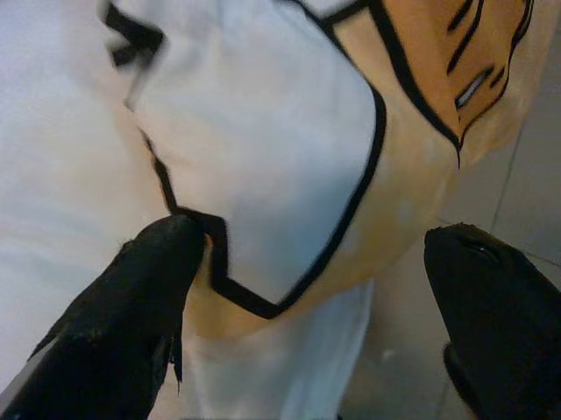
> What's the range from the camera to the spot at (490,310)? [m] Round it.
~0.07 m
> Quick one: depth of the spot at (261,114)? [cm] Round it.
~11 cm
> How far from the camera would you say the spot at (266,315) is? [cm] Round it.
~13 cm
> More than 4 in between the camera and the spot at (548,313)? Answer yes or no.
No
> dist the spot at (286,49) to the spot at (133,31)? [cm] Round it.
~5 cm
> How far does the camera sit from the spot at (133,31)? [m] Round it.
~0.11 m
